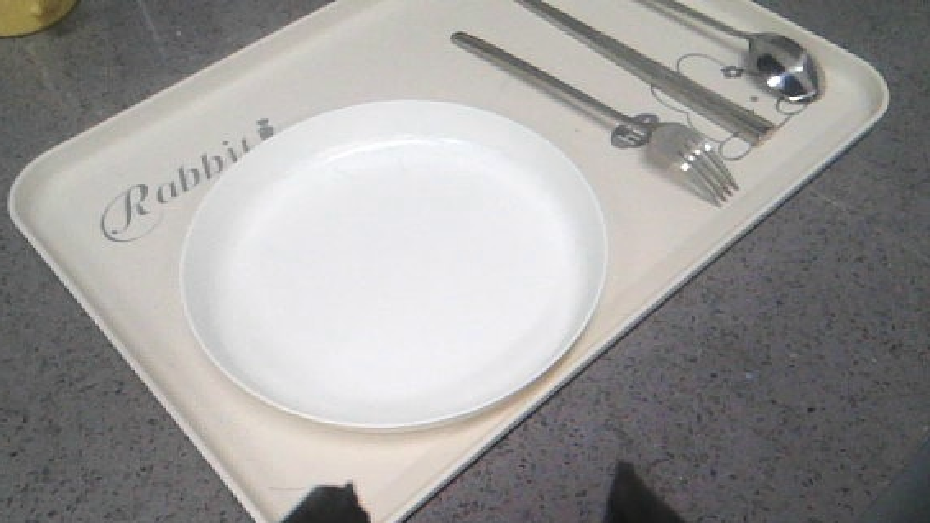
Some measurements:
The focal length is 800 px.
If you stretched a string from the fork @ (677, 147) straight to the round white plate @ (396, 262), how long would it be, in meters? 0.154
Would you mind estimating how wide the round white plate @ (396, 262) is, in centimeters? 18.2
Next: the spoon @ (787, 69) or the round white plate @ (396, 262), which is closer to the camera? round white plate
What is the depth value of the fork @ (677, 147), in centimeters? 40.4
